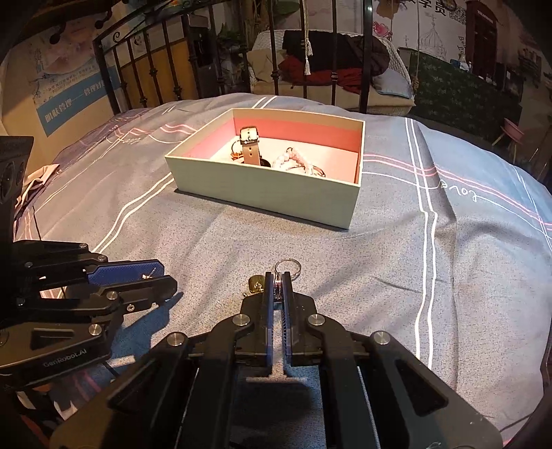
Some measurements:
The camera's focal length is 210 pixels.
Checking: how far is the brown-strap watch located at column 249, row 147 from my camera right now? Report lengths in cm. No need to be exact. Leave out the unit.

20

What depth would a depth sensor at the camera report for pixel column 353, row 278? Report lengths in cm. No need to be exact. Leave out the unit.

14

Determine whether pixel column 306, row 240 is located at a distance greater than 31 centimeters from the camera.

nope

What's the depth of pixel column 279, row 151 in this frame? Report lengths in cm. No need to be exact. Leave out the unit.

28

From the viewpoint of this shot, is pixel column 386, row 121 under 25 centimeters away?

nope

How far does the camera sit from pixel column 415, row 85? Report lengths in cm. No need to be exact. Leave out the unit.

91

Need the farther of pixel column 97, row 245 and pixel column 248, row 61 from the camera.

pixel column 248, row 61

